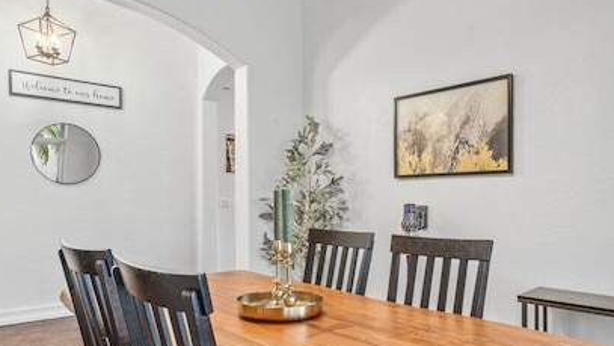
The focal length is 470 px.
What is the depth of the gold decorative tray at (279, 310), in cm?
159.9
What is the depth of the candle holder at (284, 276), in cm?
169.2
